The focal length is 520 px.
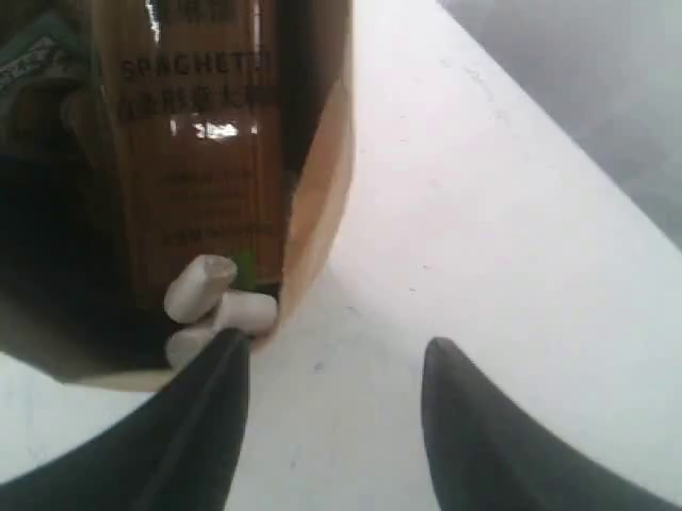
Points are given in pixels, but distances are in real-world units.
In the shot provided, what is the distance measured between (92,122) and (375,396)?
28.6cm

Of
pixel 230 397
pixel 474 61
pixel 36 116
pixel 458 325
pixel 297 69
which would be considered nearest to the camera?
pixel 230 397

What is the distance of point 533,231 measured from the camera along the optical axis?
1.518 feet

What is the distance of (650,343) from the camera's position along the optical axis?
1.470ft

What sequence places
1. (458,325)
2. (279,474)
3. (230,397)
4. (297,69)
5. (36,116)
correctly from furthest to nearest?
(458,325)
(279,474)
(297,69)
(36,116)
(230,397)

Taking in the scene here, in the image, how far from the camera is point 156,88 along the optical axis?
219mm

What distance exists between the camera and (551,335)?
17.28 inches

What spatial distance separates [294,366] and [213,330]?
0.518 feet

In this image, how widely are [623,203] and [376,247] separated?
0.23m

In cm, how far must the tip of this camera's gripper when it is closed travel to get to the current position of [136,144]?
15.3

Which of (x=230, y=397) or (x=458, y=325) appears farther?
(x=458, y=325)

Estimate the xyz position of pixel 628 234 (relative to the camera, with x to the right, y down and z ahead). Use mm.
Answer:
(257, 1, 473)

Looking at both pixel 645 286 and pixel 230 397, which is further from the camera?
pixel 645 286

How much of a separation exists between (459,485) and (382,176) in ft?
1.25

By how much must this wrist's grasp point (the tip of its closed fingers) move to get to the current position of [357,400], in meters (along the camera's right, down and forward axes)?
(0.014, 0.097, 0.284)

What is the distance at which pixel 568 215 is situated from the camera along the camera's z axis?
18.54 inches

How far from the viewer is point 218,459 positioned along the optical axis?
9.2 cm

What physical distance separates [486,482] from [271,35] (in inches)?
7.87

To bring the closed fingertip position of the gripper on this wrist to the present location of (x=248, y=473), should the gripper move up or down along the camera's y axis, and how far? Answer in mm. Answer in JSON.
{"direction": "down", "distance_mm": 141}

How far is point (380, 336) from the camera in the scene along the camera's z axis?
420mm

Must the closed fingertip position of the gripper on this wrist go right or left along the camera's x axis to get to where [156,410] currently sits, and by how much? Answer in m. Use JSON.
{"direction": "left", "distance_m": 0.028}

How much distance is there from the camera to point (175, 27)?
0.697ft

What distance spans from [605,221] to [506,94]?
0.15 m

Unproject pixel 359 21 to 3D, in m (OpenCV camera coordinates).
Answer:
(0.019, -0.200, 0.499)

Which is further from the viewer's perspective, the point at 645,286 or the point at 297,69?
the point at 645,286

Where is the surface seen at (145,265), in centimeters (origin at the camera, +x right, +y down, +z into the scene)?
(-9.3, 1.6, 25.1)

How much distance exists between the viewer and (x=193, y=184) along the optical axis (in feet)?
0.79
